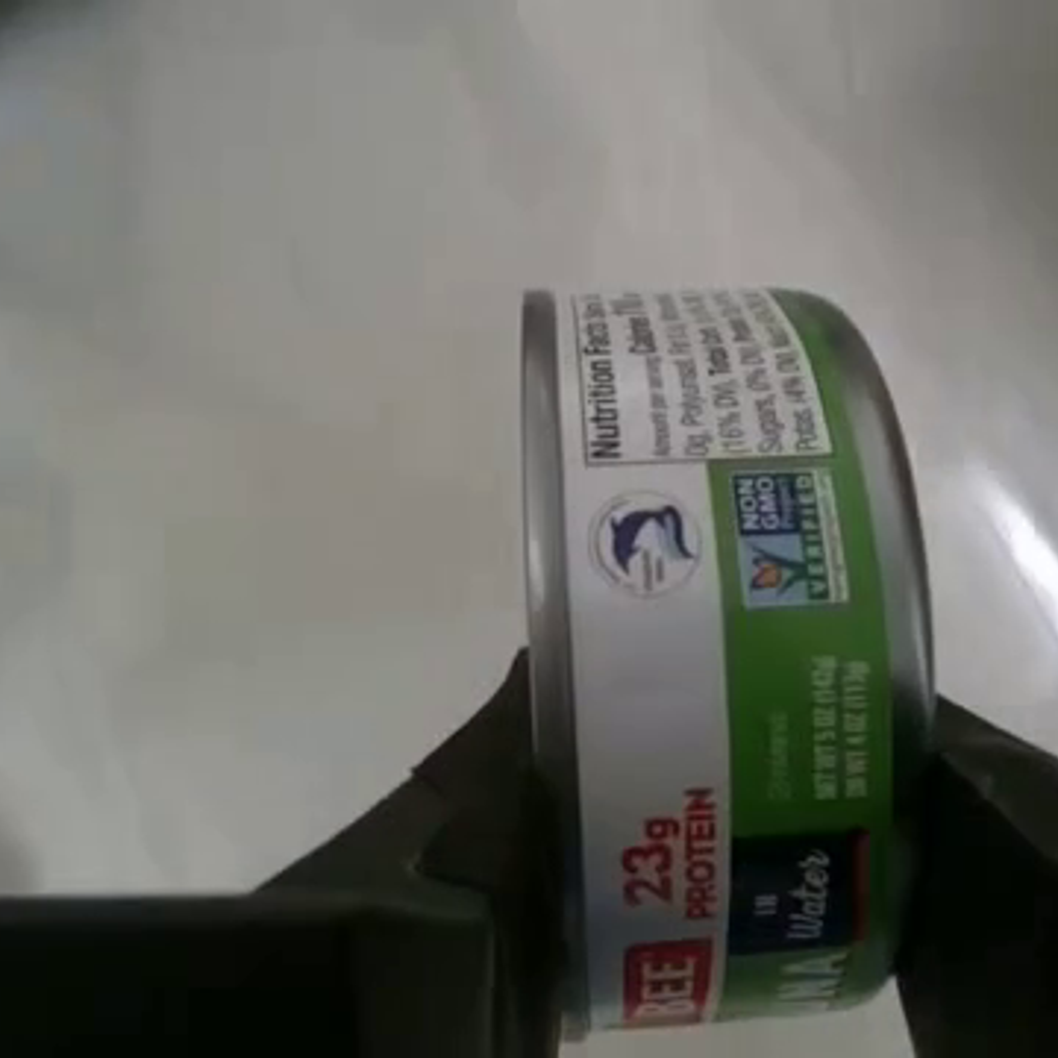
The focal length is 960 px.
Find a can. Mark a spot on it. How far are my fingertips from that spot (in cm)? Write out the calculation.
Where the fingertips would meet: pixel (717, 698), depth ≈ 10.9 cm
Can: pixel (724, 542), depth ≈ 8.0 cm
Forward = object depth - fingertip depth = 8.0 - 10.9 = -2.9 cm
Right of the fingertips ≈ -0.2 cm
Down from the fingertips ≈ -1.8 cm
Straight-line distance = √(forward² + right² + down²) = √((-2.9)² + (-0.2)² + (-1.8)²) = 3.4 cm
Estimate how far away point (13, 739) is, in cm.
41.1
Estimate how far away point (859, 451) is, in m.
0.086
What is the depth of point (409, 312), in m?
0.406
